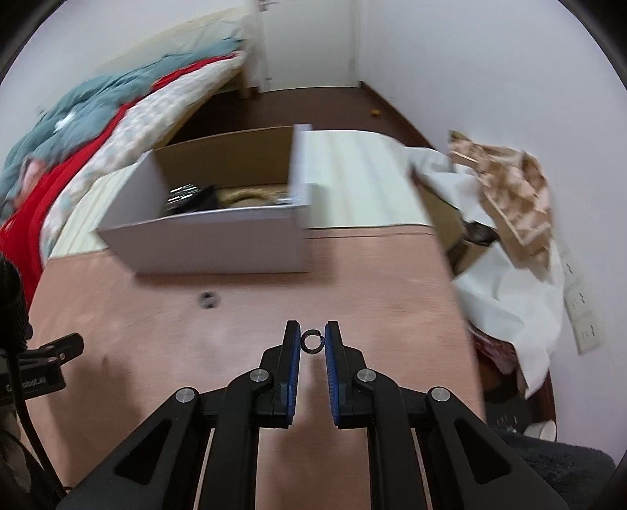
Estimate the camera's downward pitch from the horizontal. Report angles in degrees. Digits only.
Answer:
54
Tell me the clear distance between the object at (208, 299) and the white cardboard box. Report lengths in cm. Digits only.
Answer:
1.5
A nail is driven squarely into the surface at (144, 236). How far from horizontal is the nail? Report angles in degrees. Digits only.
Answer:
1
